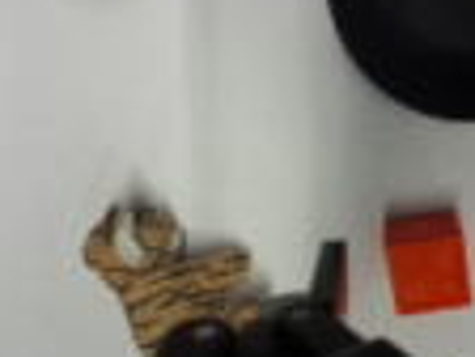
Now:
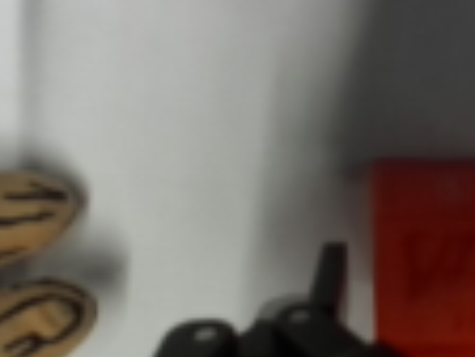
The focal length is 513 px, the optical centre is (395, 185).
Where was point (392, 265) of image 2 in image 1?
[397, 267]
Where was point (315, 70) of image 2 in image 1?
[351, 182]
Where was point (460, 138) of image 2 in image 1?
[424, 202]
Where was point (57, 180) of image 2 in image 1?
[239, 250]
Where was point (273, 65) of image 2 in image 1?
[332, 183]
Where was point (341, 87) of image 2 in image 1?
[364, 188]
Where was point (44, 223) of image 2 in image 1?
[240, 270]
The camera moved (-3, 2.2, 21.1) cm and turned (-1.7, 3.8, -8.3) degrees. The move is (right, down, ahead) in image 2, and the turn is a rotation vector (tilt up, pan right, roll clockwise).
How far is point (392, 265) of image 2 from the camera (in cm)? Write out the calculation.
In image 1: (397, 267)
Lens distortion: small
Corrected for the turn = (397, 267) rotated by (1.7, -3.8, 8.3) degrees = (352, 249)
Parallax in x = 352 - 392 = -40 px
Pixels from centre = 352 - 395 = -43 px
Depth = (focal length * move right - pixels from centre * move ahead) / parallax = (513 * (-3) - (-43) * 21.1) / (-40) = (-1539 - (-907.3)) / (-40) = -631.7 / (-40) = 15.8 cm
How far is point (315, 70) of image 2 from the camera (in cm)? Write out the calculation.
In image 1: (351, 182)
Lens distortion: small
Corrected for the turn = (351, 182) rotated by (1.7, -3.8, 8.3) degrees = (319, 158)
Parallax in y = 158 - 70 = 88 px
Pixels from centre = 158 - 185 = -27 px
Depth = (focal length * move down - pixels from centre * move ahead) / parallax = (513 * 2.2 - (-27) * 21.1) / 88 = (1128.6 - (-569.7)) / 88 = 1698.3 / 88 = 19.3 cm
